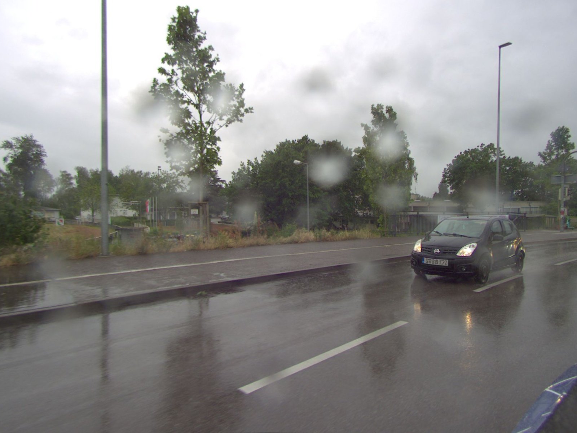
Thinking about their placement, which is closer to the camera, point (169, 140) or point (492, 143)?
point (169, 140)

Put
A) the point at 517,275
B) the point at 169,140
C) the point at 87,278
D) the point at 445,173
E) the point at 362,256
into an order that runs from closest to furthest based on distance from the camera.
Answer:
the point at 87,278
the point at 517,275
the point at 362,256
the point at 169,140
the point at 445,173

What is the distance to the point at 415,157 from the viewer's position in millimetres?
60284

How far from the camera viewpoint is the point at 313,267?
9.24 meters

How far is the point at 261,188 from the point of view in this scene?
46.8m

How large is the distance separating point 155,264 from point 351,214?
44872mm

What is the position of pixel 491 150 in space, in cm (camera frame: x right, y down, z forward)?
(3654, -1152, 6651)

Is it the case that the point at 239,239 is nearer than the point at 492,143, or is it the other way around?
the point at 239,239

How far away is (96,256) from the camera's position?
954 centimetres

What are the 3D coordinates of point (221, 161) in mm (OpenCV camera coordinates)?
(-2569, -2008, 13510)

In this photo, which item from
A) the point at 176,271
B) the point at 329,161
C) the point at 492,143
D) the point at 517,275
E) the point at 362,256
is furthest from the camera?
the point at 492,143

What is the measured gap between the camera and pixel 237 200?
47759mm

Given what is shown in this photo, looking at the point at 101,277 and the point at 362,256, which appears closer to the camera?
the point at 101,277

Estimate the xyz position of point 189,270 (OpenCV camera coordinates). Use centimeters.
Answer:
(-231, 122, 824)

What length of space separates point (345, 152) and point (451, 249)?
44419mm

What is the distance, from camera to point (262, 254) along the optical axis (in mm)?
11033

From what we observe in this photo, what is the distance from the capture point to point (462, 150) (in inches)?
2913

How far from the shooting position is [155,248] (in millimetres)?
11109

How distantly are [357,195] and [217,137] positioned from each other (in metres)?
49.8

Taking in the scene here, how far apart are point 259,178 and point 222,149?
38.4 meters

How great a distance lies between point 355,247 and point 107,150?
8.68 metres

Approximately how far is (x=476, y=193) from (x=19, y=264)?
7410cm

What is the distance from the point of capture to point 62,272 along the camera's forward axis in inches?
295
